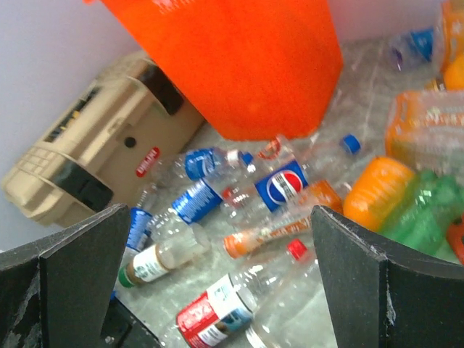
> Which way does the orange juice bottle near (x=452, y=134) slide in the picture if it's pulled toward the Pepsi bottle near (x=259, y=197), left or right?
Left
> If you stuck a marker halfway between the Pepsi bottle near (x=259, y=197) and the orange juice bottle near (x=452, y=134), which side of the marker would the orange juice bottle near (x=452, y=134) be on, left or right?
Right
